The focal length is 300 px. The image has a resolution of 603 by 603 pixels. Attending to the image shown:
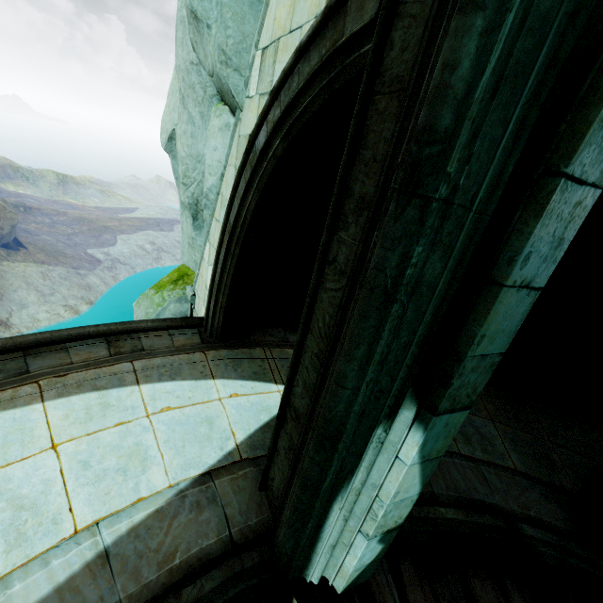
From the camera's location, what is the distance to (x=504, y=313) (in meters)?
1.44

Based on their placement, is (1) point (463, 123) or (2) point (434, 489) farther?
(2) point (434, 489)

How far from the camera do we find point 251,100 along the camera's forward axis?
344cm

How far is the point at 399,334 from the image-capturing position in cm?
153

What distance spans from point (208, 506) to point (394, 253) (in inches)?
110

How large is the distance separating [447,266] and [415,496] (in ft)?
5.52

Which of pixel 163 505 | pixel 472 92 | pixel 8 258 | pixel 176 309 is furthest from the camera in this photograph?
pixel 8 258

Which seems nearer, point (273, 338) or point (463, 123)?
point (463, 123)

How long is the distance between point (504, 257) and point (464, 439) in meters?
3.91

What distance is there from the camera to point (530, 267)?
1.35m

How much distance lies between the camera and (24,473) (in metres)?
2.64

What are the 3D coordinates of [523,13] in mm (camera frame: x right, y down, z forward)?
(747, -970, 1016)

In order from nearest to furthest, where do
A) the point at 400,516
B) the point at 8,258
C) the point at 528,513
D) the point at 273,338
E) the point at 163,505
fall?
1. the point at 400,516
2. the point at 163,505
3. the point at 528,513
4. the point at 273,338
5. the point at 8,258

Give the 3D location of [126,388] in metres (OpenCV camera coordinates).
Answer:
(-2.16, 1.08, 3.73)

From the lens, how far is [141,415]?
11.3ft

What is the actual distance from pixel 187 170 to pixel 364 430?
19.9ft

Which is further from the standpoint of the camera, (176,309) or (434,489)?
(176,309)

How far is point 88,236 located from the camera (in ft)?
136

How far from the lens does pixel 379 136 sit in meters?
1.56

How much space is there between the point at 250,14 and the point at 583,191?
12.0 ft

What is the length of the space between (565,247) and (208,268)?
477 centimetres

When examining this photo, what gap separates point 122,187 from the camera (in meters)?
77.6

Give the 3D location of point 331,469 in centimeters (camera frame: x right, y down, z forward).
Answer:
(19, 106, 191)
